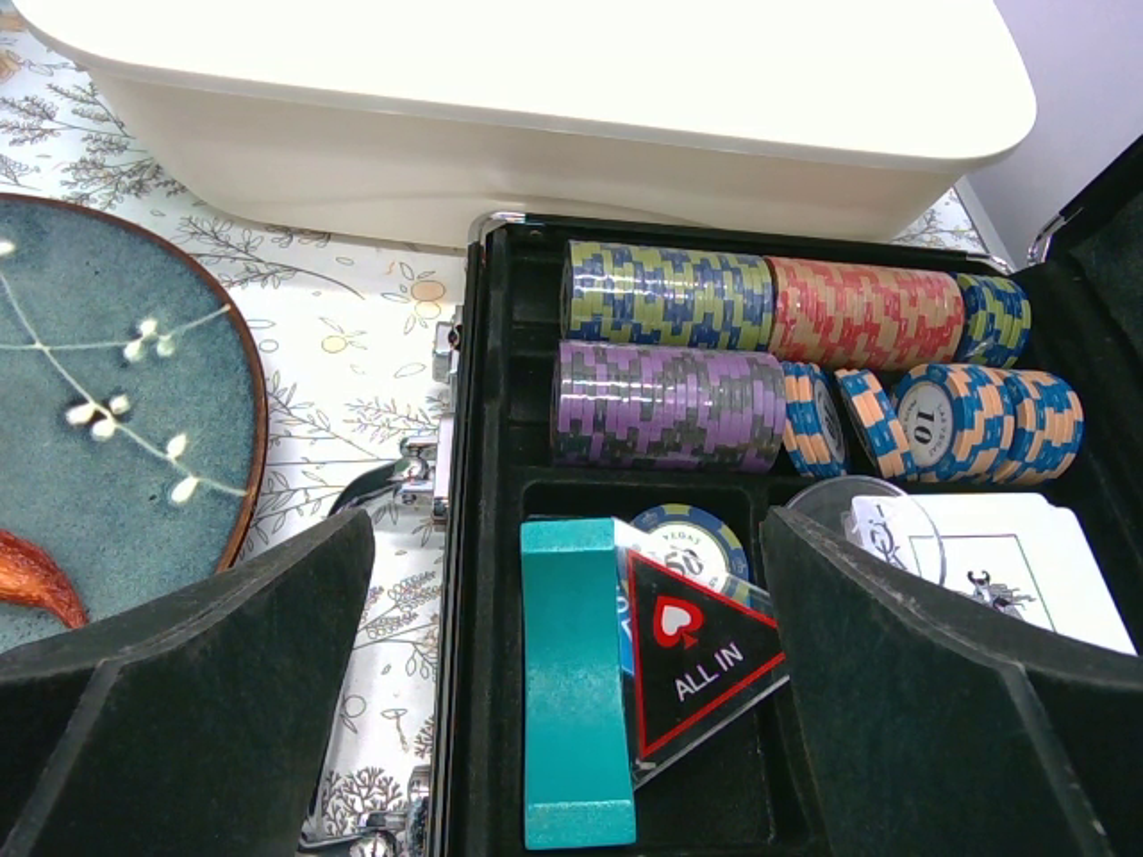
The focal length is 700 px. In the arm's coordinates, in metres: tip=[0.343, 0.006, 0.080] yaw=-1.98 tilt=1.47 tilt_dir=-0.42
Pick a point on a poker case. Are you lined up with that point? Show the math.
Poker case: at (740, 795)
Where the gripper would land if it went straight down: (548, 592)
Error right in the picture: about 0.054 m
Error up in the picture: about -0.043 m
Picture right, in the arm's axes = (cos(yaw), sin(yaw)) = (cos(-1.98), sin(-1.98)) = (-0.398, -0.917)
Picture up, in the arm's axes = (-sin(yaw), cos(yaw)) = (0.917, -0.398)
Move = error right * picture right + error up * picture up = 0.054 * (-0.398, -0.917) + (-0.043) * (0.917, -0.398) = (-0.061, -0.032) m
Target = tip + move = (0.343, 0.006) + (-0.061, -0.032) = (0.282, -0.026) m
Distance to move = sqrt((-0.061)^2 + (-0.032)^2) = 0.069 m
Lined up (within 0.02 m)? 0.069 >= 0.02, so no
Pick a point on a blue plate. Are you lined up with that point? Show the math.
Blue plate: at (133, 424)
Where the gripper would land if it went straight down: (548, 592)
Error right in the picture: about -0.126 m
Error up in the picture: about 0.052 m
Picture right, in the arm's axes = (cos(yaw), sin(yaw)) = (cos(-1.98), sin(-1.98)) = (-0.398, -0.917)
Picture up, in the arm's axes = (-sin(yaw), cos(yaw)) = (0.917, -0.398)
Move = error right * picture right + error up * picture up = -0.126 * (-0.398, -0.917) + 0.052 * (0.917, -0.398) = (0.098, 0.095) m
Target = tip + move = (0.343, 0.006) + (0.098, 0.095) = (0.441, 0.101) m
Distance to move = sqrt(0.098^2 + 0.095^2) = 0.136 m
Lined up (within 0.02 m)? 0.136 >= 0.02, so no
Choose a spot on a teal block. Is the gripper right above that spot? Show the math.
Teal block: at (577, 766)
Where the gripper would land if it went straight down: (548, 592)
Error right in the picture: about 0.008 m
Error up in the picture: about -0.040 m
Picture right, in the arm's axes = (cos(yaw), sin(yaw)) = (cos(-1.98), sin(-1.98)) = (-0.398, -0.917)
Picture up, in the arm's axes = (-sin(yaw), cos(yaw)) = (0.917, -0.398)
Move = error right * picture right + error up * picture up = 0.008 * (-0.398, -0.917) + (-0.040) * (0.917, -0.398) = (-0.040, 0.009) m
Target = tip + move = (0.343, 0.006) + (-0.040, 0.009) = (0.303, 0.015) m
Distance to move = sqrt((-0.040)^2 + 0.009^2) = 0.041 m
Lined up (within 0.02 m)? 0.041 >= 0.02, so no
